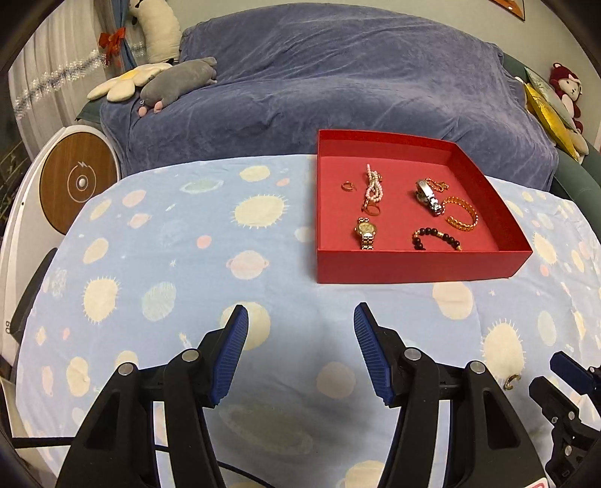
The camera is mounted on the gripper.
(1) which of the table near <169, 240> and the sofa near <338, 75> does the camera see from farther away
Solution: From the camera's viewpoint, the farther of the table near <169, 240> and the sofa near <338, 75> is the sofa.
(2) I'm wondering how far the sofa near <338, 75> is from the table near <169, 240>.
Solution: From the table near <169, 240> to the sofa near <338, 75> it is 100 centimetres.
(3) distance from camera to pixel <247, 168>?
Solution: Along the camera's viewing axis, pixel <247, 168> is 35 centimetres out.
